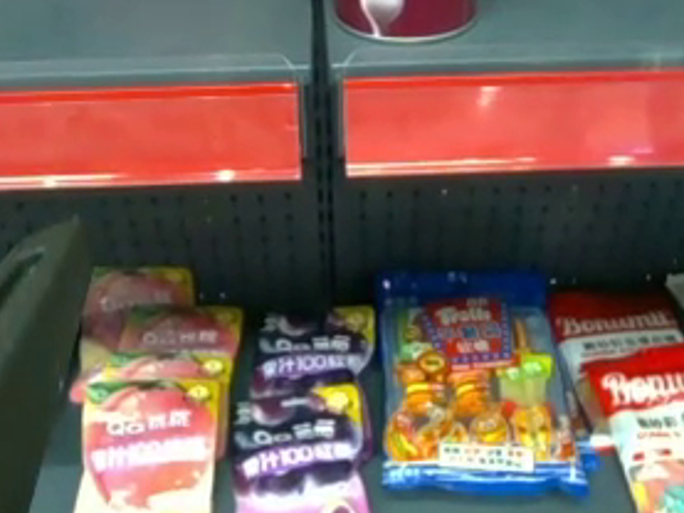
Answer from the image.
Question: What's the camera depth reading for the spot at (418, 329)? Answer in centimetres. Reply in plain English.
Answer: The estimated depth of the spot at (418, 329) from the camera is 72 centimeters.

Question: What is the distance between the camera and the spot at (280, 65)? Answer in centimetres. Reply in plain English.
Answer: The spot at (280, 65) lies at roughly 32 centimeters from the camera.

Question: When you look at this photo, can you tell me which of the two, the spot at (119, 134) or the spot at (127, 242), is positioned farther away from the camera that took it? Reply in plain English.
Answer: Measured from the camera, the farther of the spot at (119, 134) and the spot at (127, 242) is the spot at (127, 242).

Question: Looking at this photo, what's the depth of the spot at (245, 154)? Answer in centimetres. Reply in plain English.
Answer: From where the picture was taken, the spot at (245, 154) is about 33 centimeters away.

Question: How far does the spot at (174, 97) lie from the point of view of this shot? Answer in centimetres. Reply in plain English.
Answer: Measured from the camera, the spot at (174, 97) is 32 centimeters away.

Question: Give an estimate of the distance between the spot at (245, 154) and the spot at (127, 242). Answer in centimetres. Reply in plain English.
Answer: In the real scene, the spot at (245, 154) and the spot at (127, 242) are separated by 45 centimeters, point to point.

